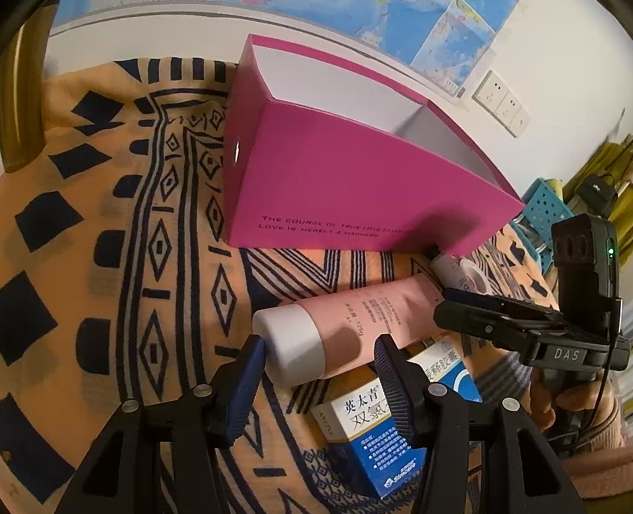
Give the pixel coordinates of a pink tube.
[344, 335]

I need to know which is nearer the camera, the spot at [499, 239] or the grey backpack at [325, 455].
not visible

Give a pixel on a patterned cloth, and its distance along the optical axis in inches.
[108, 272], 4.8 inches

